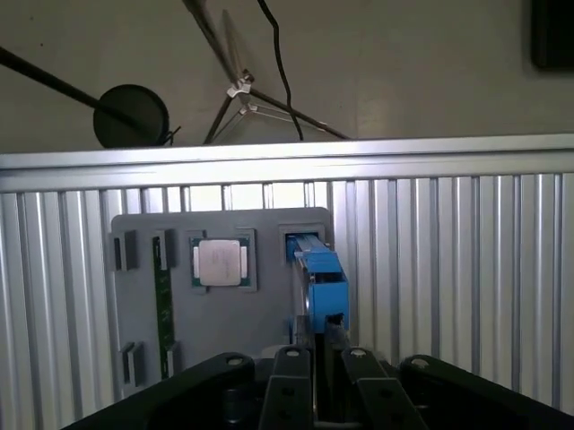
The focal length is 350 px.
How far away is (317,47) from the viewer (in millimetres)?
1111

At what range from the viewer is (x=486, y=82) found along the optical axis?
113.3 cm

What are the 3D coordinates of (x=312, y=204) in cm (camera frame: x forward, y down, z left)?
(33.5, -1.2, -2.3)

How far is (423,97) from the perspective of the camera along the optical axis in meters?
1.13

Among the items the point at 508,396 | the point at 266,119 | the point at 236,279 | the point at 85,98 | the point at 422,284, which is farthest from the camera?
the point at 266,119

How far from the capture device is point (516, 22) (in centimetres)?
112.7

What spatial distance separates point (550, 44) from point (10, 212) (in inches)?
56.45

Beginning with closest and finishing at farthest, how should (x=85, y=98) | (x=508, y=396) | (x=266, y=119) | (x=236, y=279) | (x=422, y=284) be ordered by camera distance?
(x=508, y=396) → (x=236, y=279) → (x=422, y=284) → (x=85, y=98) → (x=266, y=119)

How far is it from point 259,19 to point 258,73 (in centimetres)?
16.7

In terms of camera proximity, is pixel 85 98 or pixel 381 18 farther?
pixel 381 18

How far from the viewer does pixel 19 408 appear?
34.6 centimetres

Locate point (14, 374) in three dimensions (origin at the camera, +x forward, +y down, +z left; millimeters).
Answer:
(344, 155, 271)

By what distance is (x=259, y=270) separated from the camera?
33.0 cm

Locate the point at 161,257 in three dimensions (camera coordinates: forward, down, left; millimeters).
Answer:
(307, 36, 111)

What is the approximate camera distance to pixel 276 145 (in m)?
0.33

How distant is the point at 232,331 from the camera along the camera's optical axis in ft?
1.10

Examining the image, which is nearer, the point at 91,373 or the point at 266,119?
the point at 91,373

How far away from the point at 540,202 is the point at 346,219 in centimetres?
18.9

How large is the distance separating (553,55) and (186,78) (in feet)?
3.81

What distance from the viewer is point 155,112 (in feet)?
3.59

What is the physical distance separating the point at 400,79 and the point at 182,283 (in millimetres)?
1048

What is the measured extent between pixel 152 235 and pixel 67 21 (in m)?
1.18

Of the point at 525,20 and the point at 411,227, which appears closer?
the point at 411,227
